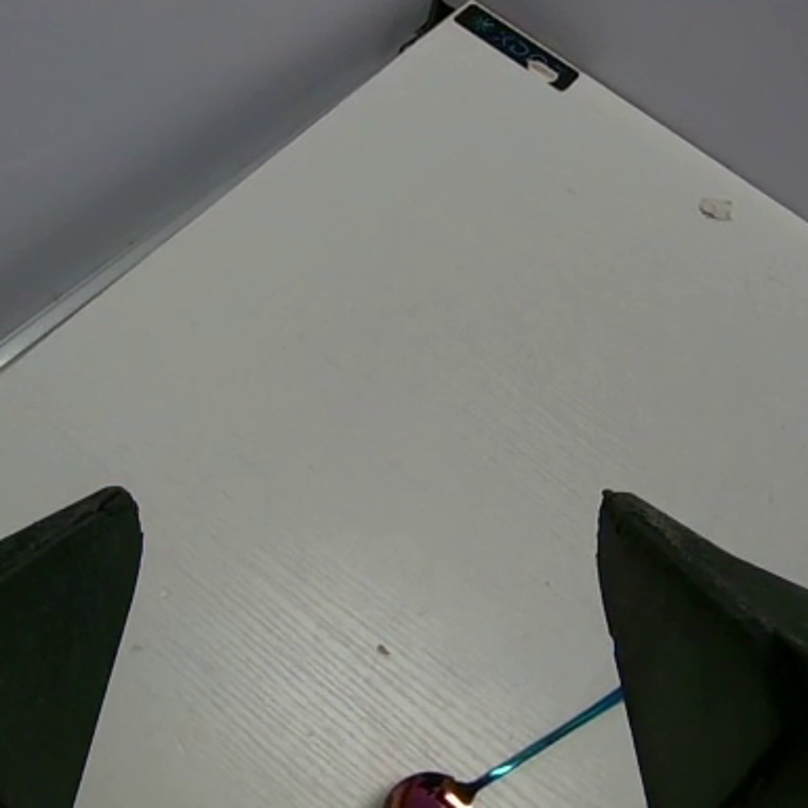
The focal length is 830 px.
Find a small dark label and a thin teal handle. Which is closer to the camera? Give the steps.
Small dark label: at (474, 17), depth ≈ 69.0 cm
Thin teal handle: at (497, 775), depth ≈ 40.1 cm
Compare the depths: 40.1 < 69.0
Closer: thin teal handle
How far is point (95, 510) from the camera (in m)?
0.130
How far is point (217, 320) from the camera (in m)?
0.492
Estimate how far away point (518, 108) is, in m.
0.646
